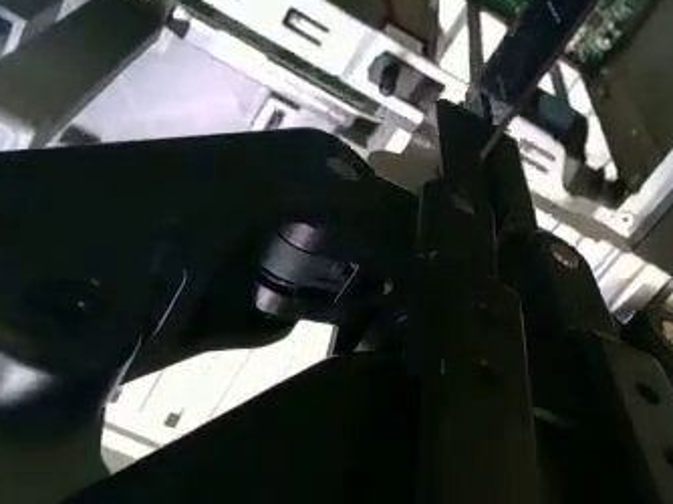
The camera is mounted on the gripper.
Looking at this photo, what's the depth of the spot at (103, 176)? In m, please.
0.093 m

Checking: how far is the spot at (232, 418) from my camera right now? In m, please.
0.077 m

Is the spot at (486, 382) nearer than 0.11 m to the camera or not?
yes

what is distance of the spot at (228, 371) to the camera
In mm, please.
499 mm

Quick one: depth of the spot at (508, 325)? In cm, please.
8.9 cm

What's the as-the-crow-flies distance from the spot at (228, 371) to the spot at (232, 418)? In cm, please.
42.9 cm

